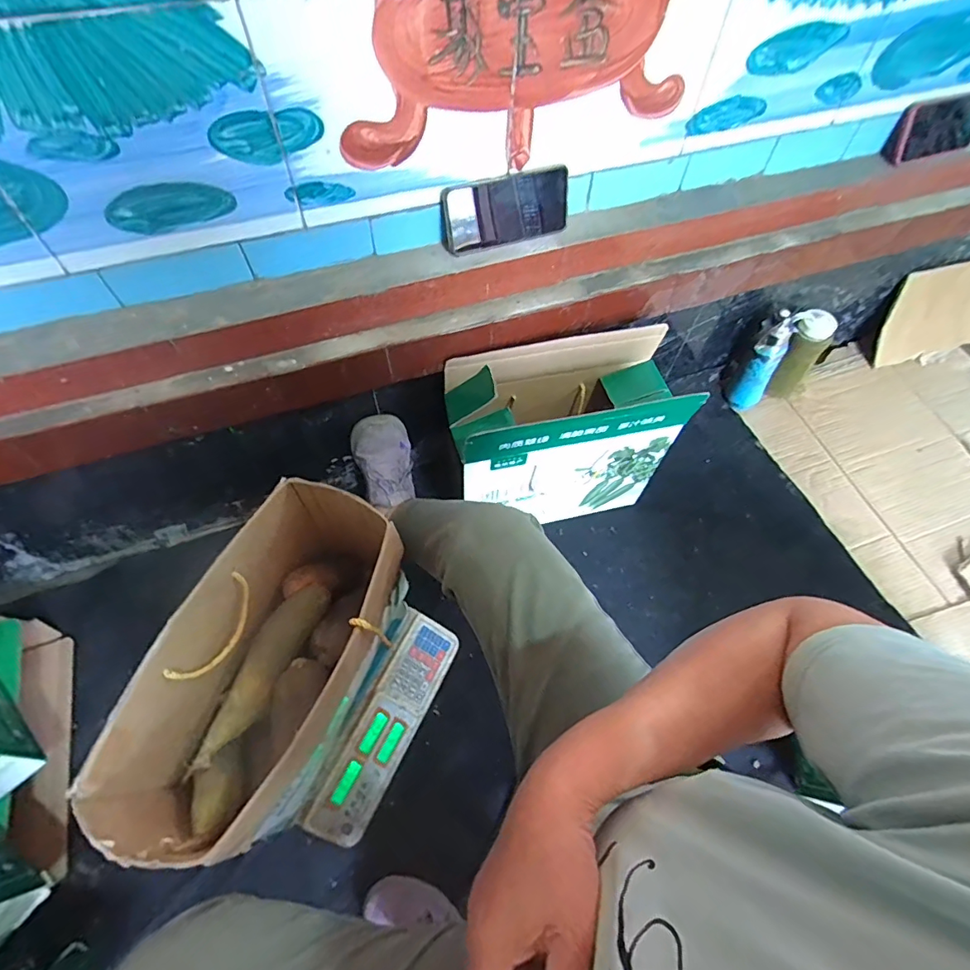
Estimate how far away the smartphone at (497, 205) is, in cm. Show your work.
Edge pixels: (442, 223), (567, 197)
Actual size parallel to the image plane ~ 16.1 cm
Apparent size = sqrt((567 - 442)**2 + (223 - 197)**2) = 128 px
Focal length ~ 500 px
Depth = focal length * actual size / apparent size = 500 * 16.1 / 128 = 62.9 cm
